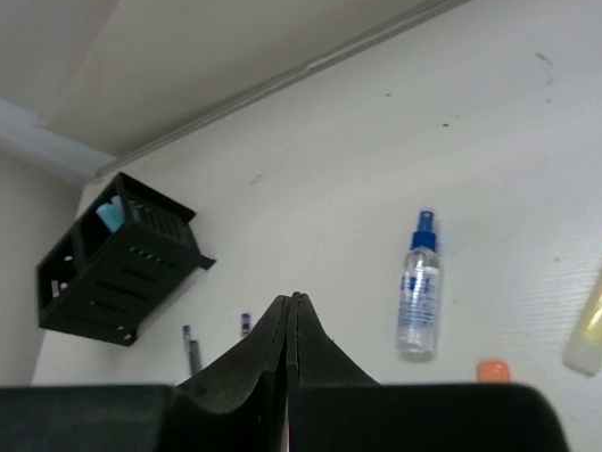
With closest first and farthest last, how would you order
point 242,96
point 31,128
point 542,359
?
point 542,359 < point 242,96 < point 31,128

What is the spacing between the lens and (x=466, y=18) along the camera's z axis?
20.09 inches

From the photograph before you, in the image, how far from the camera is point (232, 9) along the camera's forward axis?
591mm

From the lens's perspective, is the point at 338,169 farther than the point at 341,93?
No

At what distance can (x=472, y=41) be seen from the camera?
49.1 cm

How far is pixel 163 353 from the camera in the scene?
0.586 meters

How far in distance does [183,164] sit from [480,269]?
0.510 m

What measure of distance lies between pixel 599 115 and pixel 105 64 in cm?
66.1

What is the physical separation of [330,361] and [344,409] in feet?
0.188

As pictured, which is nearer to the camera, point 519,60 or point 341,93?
point 519,60

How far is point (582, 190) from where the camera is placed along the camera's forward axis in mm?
365

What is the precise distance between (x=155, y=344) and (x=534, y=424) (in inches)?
24.70

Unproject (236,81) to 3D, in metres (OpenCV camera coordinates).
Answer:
(-0.102, -0.227, 0.719)

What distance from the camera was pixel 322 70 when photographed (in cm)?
62.8

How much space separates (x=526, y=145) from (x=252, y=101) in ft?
1.399

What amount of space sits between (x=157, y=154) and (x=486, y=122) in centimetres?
56.4

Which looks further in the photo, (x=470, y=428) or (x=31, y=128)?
(x=31, y=128)

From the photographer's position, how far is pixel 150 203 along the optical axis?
0.588 meters

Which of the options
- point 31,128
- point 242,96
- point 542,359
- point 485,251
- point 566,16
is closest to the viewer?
point 542,359

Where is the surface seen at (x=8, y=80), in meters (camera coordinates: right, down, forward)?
(-0.491, -0.244, 0.768)

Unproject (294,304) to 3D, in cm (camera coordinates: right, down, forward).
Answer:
(-0.2, 2.3, 13.2)

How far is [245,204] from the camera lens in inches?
23.87

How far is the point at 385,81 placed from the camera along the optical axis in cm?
54.5
